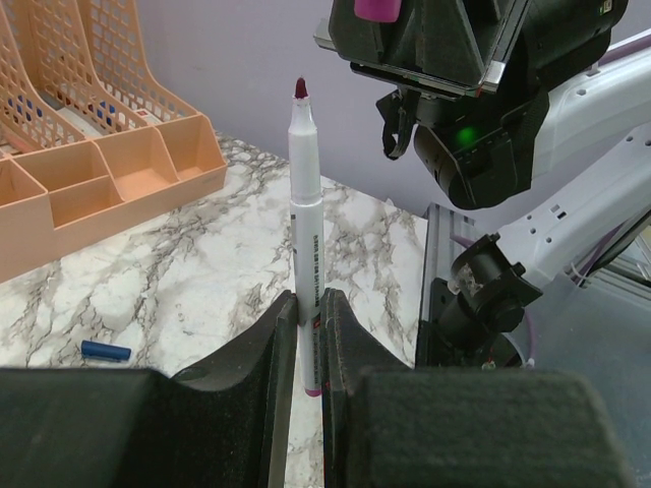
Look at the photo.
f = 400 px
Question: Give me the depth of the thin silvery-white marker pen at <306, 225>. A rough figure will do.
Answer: 124mm

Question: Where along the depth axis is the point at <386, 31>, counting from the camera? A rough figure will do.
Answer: 136mm

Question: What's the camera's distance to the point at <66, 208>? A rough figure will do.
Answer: 426mm

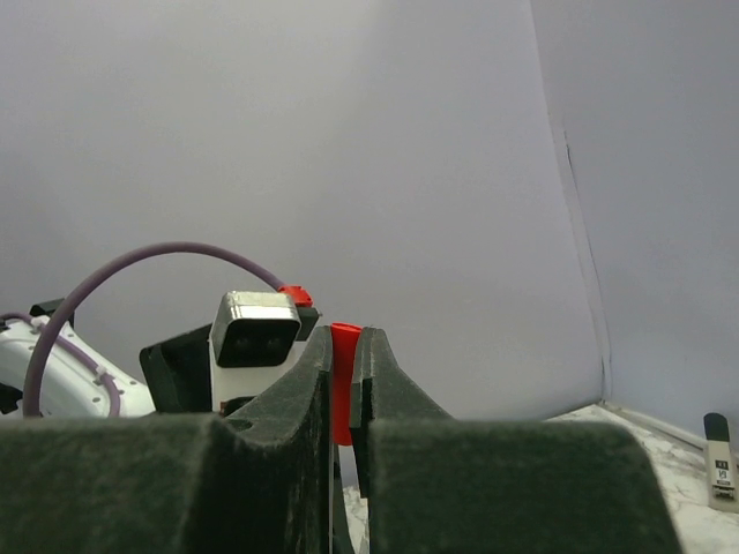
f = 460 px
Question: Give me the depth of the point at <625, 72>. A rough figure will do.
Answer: 693mm

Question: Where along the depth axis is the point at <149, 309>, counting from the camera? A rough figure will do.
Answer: 692mm

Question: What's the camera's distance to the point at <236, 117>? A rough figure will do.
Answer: 698mm

